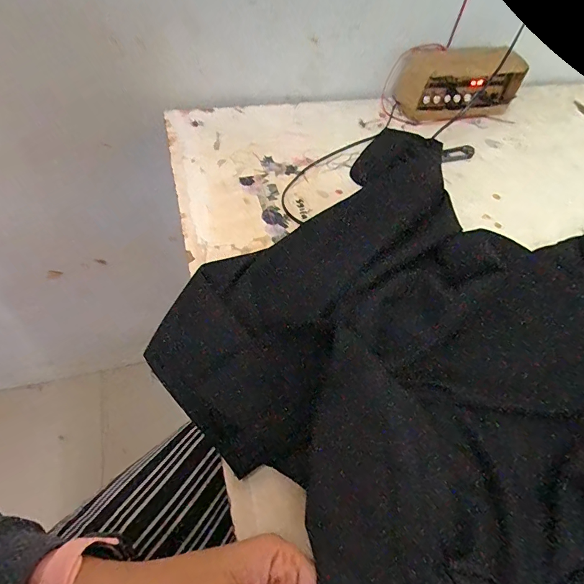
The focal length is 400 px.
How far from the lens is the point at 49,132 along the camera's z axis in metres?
0.558

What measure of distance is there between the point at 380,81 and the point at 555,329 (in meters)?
0.476

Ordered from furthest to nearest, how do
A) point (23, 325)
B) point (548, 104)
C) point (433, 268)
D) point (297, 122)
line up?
point (23, 325)
point (548, 104)
point (297, 122)
point (433, 268)

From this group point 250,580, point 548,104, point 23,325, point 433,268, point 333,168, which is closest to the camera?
point 250,580

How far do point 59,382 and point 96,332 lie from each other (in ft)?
0.666

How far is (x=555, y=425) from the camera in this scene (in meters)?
0.349

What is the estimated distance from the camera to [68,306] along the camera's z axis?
95.1 centimetres

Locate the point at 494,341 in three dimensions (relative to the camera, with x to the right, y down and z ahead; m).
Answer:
(0.196, 0.048, 0.392)

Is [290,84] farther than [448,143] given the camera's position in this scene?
Yes

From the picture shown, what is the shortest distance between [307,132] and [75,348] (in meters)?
0.847

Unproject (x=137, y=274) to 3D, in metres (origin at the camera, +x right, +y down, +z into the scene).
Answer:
(-0.372, -0.041, 0.974)

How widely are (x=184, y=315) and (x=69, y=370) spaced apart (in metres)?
0.878

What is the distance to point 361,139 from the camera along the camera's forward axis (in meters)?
0.591

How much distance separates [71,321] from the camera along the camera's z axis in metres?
0.988

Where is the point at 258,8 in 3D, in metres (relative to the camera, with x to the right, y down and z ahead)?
(-0.045, -0.378, 0.538)

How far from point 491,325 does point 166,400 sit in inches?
37.70

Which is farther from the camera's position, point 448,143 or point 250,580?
point 448,143

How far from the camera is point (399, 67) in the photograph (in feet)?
2.083

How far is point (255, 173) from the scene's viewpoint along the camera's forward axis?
0.534 metres

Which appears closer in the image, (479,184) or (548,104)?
(479,184)

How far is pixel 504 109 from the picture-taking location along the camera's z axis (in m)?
0.657

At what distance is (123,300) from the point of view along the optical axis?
1.016 m

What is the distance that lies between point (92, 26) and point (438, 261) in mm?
483
